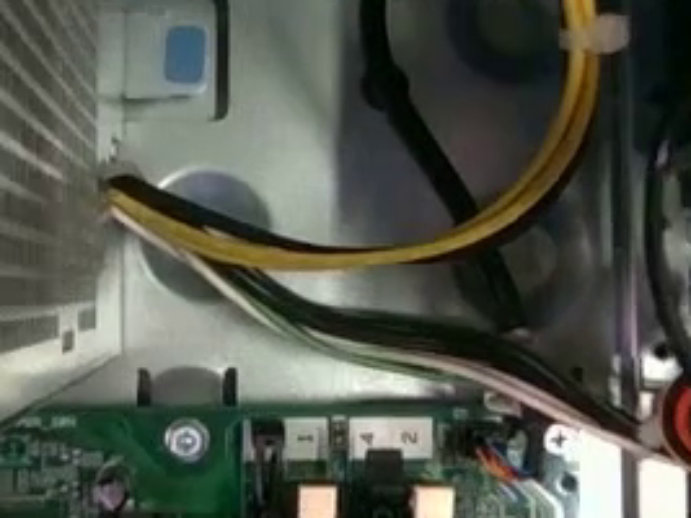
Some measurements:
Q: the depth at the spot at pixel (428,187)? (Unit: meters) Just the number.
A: 0.214
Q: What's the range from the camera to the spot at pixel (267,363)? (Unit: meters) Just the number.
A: 0.209
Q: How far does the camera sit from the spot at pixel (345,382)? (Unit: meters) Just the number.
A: 0.209
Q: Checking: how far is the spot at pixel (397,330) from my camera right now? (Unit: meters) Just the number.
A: 0.200
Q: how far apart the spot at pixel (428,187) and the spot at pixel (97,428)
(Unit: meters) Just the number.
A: 0.082
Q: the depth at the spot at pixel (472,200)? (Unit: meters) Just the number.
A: 0.213
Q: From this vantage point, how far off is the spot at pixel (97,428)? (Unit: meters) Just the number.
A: 0.195
